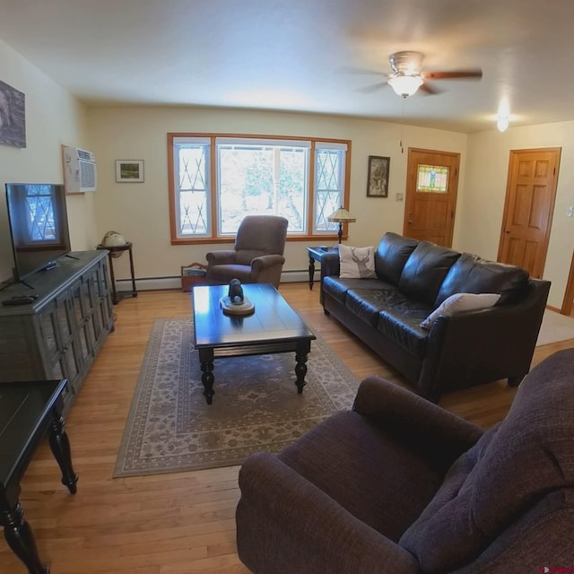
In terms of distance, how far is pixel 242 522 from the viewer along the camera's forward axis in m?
1.25

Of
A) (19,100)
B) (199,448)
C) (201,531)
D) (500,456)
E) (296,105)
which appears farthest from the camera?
(296,105)

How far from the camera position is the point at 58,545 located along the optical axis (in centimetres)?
158

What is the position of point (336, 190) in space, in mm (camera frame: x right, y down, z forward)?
(720, -1395, 5645)

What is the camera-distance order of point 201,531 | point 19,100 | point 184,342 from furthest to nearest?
point 184,342, point 19,100, point 201,531

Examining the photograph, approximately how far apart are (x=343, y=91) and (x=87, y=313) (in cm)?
308

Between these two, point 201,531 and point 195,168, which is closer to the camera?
point 201,531

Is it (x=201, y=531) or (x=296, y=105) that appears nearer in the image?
(x=201, y=531)

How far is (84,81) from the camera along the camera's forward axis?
351 centimetres

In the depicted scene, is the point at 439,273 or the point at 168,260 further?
the point at 168,260

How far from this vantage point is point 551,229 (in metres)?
4.96

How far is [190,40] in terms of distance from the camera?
2541 millimetres

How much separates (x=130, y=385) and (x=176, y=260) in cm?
268

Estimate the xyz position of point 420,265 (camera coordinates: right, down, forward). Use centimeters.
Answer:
(116, -19, 341)

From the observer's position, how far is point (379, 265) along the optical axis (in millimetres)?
4066

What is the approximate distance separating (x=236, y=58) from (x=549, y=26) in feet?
6.46

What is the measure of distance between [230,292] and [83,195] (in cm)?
257

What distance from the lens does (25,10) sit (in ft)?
6.94

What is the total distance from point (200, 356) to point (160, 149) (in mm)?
3428

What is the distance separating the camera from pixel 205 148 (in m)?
5.03

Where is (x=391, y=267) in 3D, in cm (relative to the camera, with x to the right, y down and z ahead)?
(104, -19, 388)

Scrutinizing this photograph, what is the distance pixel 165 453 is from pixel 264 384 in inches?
34.4

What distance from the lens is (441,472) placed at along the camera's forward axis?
53.9 inches
